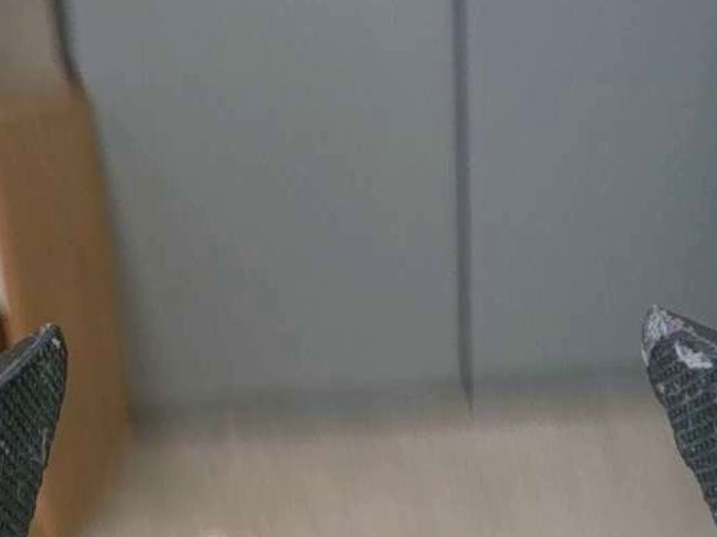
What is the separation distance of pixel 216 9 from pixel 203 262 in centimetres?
28.4

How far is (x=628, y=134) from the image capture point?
1.066 meters

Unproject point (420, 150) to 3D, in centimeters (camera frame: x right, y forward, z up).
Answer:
(8.8, 106.1, 13.0)

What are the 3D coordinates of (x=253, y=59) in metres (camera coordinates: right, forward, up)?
(-0.154, 1.015, 0.225)

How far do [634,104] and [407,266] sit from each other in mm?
368

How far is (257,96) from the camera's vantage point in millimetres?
1028

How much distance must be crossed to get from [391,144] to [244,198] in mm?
228

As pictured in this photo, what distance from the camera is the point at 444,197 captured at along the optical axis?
1.080 m

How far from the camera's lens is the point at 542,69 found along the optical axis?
1.039 metres

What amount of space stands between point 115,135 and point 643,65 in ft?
2.513

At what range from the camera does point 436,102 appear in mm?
1046

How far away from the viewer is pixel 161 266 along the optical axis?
107.7cm

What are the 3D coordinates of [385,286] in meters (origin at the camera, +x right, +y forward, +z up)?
(0.040, 1.110, -0.023)

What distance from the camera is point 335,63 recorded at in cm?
102.5

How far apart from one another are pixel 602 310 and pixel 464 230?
0.246m

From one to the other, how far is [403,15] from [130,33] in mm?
390

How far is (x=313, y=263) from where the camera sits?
1.093m

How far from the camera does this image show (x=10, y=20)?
3.217 feet
